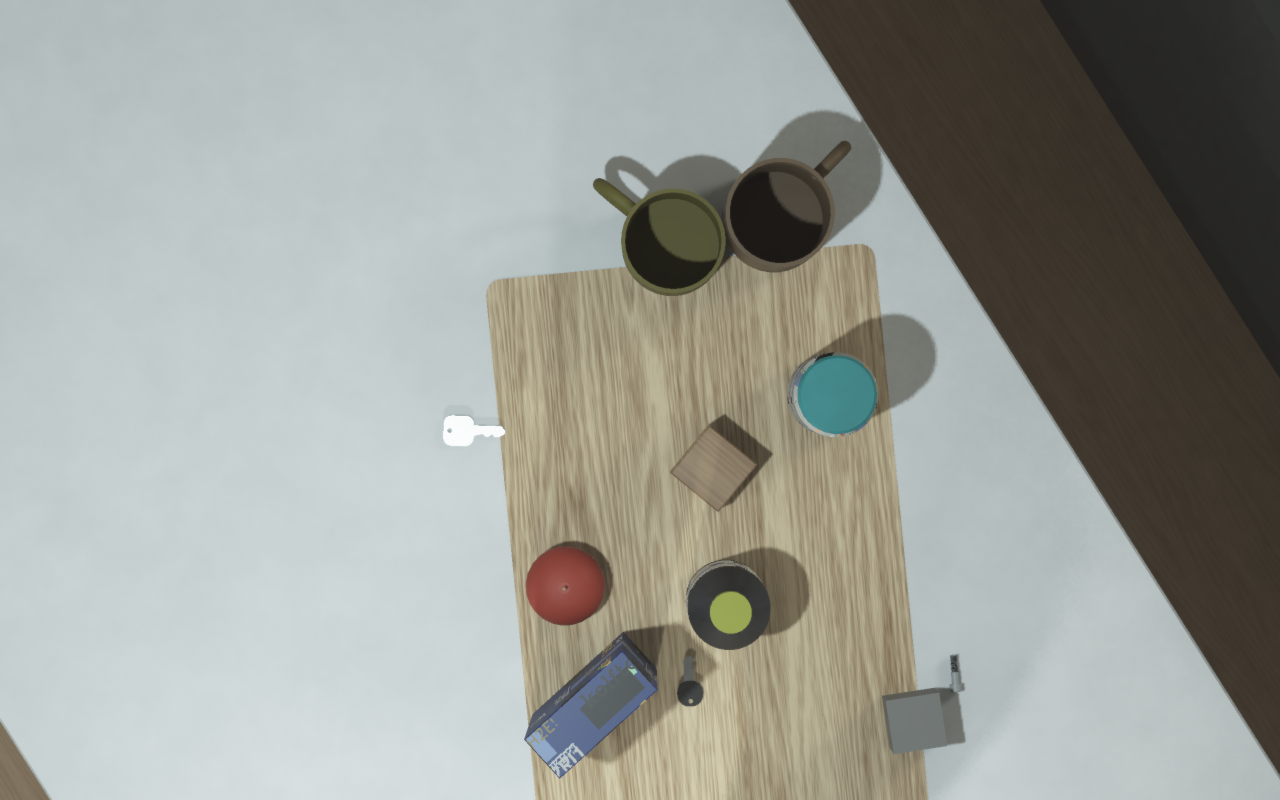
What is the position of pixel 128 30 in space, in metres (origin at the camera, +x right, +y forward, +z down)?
(-0.391, 2.498, -0.283)

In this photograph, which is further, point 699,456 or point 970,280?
point 970,280

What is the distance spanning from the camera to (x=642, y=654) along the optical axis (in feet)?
8.133

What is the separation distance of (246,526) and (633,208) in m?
0.390

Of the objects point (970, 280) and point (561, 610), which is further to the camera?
point (970, 280)

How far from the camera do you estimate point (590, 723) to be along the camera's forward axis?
7.608ft

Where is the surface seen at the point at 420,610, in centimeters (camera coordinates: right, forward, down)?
(-16.8, 250.0, 16.1)

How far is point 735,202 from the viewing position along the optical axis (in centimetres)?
249.4

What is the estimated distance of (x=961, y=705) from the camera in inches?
98.42

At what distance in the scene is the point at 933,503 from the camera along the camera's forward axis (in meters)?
2.499

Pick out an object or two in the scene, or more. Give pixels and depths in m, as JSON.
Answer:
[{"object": "bottle", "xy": [727, 605], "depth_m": 2.351}, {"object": "jar", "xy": [832, 394], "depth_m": 2.365}]

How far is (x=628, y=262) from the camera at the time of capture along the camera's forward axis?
94.99 inches

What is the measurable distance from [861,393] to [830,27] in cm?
83.6

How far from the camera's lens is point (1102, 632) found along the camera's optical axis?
2.500m

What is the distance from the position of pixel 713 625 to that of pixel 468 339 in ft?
1.008

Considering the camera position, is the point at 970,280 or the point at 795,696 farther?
the point at 970,280

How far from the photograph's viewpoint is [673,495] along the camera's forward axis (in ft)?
8.198

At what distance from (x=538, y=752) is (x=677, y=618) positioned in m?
0.223
